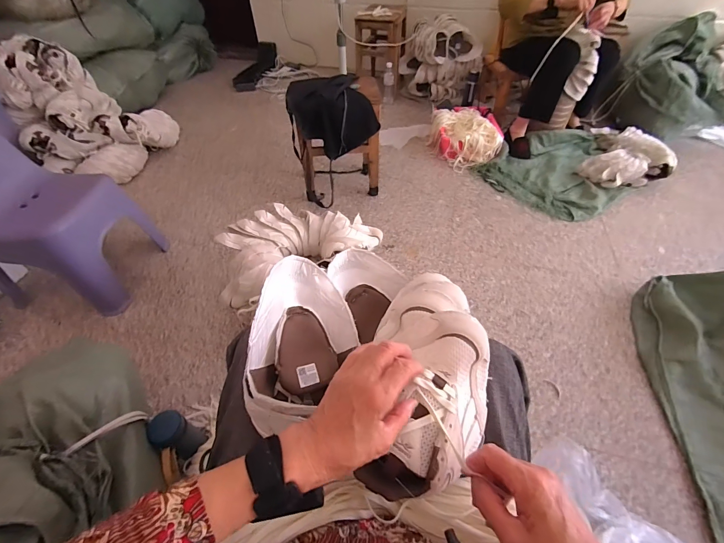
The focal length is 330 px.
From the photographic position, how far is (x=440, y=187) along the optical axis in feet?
5.019

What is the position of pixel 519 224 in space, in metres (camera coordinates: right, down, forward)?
(0.646, -0.192, 1.368)

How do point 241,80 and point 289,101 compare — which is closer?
point 289,101

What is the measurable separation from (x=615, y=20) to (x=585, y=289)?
4.530 ft

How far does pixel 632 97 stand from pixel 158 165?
7.788 ft

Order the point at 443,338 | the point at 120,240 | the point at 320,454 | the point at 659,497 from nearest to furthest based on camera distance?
the point at 320,454 → the point at 443,338 → the point at 659,497 → the point at 120,240

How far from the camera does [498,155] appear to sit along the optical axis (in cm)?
157.2

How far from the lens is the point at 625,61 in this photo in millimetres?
1807

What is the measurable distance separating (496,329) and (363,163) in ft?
3.139

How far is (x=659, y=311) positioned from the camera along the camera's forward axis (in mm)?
1014

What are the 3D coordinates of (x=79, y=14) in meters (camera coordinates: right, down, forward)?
(-1.253, -1.141, 1.478)

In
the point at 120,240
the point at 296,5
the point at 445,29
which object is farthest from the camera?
the point at 296,5

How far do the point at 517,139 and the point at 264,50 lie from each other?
1706mm

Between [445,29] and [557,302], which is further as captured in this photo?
[445,29]

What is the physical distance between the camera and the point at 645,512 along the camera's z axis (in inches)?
29.45

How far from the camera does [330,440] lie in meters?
0.295

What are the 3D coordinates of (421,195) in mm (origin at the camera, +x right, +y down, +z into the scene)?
(260, -331, 1448)

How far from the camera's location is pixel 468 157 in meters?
1.578

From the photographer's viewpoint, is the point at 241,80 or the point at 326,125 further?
the point at 241,80

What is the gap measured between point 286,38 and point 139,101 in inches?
41.71

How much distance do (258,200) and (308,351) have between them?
1.107 m

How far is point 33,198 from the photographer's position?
94.1cm

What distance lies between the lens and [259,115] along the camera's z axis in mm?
1863
